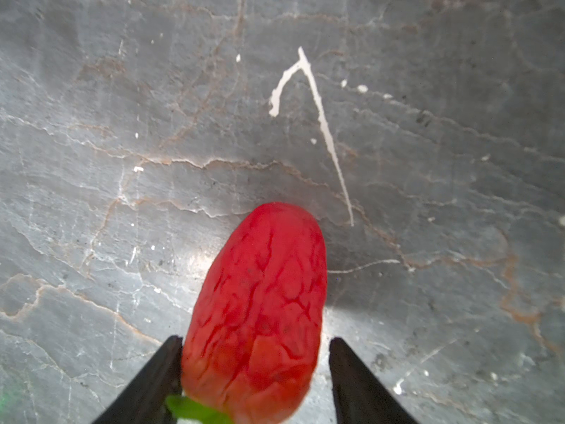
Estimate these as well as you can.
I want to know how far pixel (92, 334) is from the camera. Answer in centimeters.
From the lens, pixel (92, 334) is about 12.9cm away.

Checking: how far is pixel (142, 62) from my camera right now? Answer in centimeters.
From the viewpoint of this photo, pixel (142, 62) is 9.6cm away.

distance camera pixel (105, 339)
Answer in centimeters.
From the viewpoint of this photo, pixel (105, 339) is 12.9cm away.

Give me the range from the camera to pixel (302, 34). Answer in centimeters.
The camera sees pixel (302, 34) at a depth of 9.0cm.

